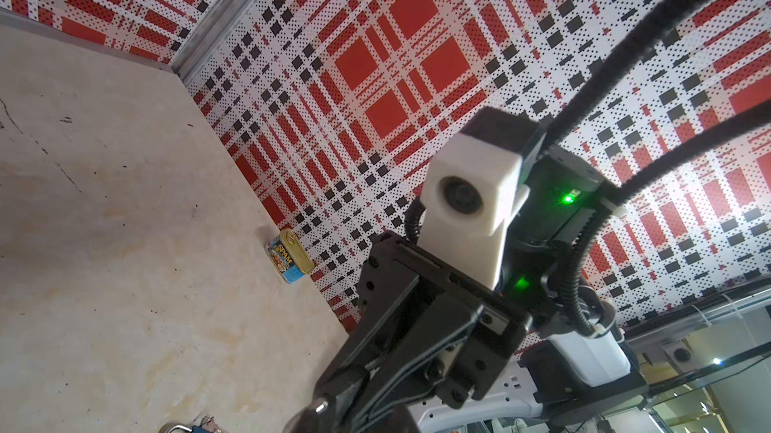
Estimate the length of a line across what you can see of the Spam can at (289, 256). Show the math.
True size ≈ 9.2 cm
Edge pixels: (277, 236), (301, 276)
Size in pixels = sqrt((301 - 277)^2 + (276 - 236)^2) = 47 px
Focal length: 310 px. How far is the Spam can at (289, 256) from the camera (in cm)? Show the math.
Distance = focal length * true size / size in pixels = 310 * 9.2 / 47 = 60.7 cm
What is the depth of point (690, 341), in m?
0.610
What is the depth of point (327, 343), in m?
0.662
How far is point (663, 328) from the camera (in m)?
0.614
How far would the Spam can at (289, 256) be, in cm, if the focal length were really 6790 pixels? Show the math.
Distance = focal length * true size / size in pixels = 6790 * 9.2 / 47 = 1329.1 cm
